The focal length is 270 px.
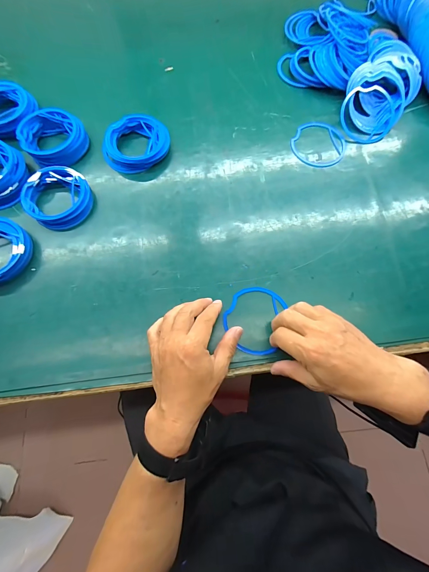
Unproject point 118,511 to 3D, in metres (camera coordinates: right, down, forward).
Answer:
(-0.103, 0.242, 0.288)

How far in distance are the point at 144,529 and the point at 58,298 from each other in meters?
0.300

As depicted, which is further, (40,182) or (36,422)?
(36,422)

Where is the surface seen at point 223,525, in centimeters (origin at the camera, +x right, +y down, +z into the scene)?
(1.0, 27.5, 30.8)

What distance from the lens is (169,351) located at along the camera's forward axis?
0.310m

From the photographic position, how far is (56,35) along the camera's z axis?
23.99 inches

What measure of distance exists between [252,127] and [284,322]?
0.364m

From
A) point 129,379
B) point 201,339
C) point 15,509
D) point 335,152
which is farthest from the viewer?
point 15,509

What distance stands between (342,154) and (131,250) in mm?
393

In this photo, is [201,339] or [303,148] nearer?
[201,339]

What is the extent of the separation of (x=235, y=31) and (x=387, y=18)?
0.310 metres

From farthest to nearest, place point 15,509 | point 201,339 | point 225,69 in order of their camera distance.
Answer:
point 15,509, point 225,69, point 201,339

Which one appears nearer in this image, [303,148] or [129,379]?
[129,379]

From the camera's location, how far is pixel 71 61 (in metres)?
0.636

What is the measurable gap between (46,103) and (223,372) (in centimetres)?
79.2

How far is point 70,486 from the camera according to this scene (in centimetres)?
94.6

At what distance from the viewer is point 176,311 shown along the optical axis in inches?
13.50

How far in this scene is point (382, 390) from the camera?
26.9 centimetres

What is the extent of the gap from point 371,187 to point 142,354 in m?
0.448

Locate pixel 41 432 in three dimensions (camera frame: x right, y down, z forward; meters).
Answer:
(-0.655, 0.556, 1.015)

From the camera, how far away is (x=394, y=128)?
478mm

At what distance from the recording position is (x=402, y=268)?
1.315ft

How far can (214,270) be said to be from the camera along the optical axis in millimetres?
397
